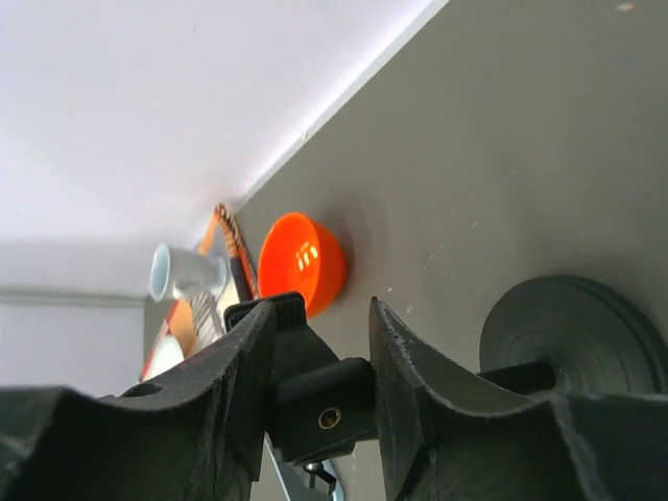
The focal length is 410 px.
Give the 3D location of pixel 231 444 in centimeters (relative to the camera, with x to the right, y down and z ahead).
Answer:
(-1.9, 3.5, 7.5)

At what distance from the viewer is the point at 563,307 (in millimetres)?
229

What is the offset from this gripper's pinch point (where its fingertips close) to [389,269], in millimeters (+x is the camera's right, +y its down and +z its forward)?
(56, -5, 232)

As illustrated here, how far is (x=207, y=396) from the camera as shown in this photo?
69 millimetres

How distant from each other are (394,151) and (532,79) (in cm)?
13.7

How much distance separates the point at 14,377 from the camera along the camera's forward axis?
0.826 meters

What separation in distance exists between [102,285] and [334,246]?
765mm

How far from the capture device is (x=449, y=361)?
0.093 metres

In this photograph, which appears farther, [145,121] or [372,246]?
[145,121]

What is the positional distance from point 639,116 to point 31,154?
63.7 cm

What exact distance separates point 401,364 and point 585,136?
249mm

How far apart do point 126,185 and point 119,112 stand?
156 millimetres

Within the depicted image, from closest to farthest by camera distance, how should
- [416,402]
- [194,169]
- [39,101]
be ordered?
[416,402], [39,101], [194,169]

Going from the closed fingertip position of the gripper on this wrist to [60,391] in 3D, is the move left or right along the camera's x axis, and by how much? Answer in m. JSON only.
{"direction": "left", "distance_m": 0.020}

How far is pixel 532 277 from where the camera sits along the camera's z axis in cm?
27.8

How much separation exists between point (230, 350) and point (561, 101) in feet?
0.935

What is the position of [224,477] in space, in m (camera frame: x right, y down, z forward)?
(-0.019, 0.040, 0.072)

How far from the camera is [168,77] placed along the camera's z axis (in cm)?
44.1

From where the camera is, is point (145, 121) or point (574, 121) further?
point (145, 121)

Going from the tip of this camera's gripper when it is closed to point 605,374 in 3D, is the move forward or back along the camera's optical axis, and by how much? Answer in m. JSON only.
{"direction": "forward", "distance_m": 0.061}

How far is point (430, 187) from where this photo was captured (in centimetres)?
35.6

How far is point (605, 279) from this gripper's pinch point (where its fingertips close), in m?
0.192

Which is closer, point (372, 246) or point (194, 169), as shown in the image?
point (372, 246)

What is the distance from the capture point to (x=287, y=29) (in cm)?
40.8

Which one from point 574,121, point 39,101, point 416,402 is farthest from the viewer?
point 39,101

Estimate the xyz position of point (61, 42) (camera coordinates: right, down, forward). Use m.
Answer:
(-0.261, -0.202, 0.386)

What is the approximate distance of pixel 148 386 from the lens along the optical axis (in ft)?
0.250
